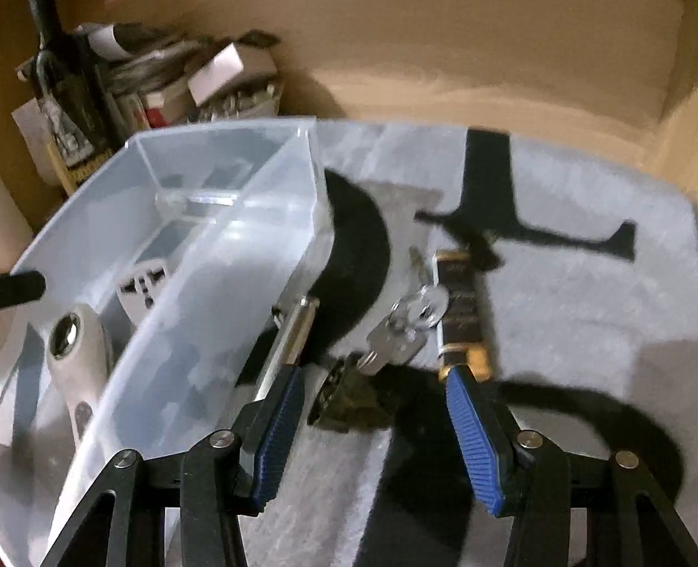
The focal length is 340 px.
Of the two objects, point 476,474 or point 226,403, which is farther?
point 226,403

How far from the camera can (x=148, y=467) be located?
6.9 cm

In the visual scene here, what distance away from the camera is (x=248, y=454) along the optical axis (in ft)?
0.233

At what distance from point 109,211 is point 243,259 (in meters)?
0.156

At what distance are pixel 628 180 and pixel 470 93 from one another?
181 millimetres

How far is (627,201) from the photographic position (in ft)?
0.667

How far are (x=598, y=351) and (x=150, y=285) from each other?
0.240 m

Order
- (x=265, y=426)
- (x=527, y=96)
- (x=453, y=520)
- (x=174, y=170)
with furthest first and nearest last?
1. (x=527, y=96)
2. (x=174, y=170)
3. (x=453, y=520)
4. (x=265, y=426)

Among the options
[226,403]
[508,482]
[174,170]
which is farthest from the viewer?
[174,170]

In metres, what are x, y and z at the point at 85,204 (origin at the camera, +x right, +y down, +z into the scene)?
(-0.191, -0.058, 0.187)

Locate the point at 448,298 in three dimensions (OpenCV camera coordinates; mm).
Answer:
(51, 8, 169)

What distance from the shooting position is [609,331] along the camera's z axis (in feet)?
0.494

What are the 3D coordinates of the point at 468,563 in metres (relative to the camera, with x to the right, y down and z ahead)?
(0.045, 0.110, 0.094)

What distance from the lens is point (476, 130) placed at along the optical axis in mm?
286

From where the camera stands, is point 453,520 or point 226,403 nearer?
point 453,520

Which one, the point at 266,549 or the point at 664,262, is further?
the point at 664,262

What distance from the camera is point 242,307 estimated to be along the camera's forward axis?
158 mm

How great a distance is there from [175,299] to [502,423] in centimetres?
11.0

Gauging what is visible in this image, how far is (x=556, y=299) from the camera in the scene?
171 millimetres

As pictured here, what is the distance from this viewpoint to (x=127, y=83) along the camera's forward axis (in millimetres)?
258

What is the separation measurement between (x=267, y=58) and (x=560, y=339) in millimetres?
385

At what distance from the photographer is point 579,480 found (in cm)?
5.8

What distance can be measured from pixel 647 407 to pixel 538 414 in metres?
0.068
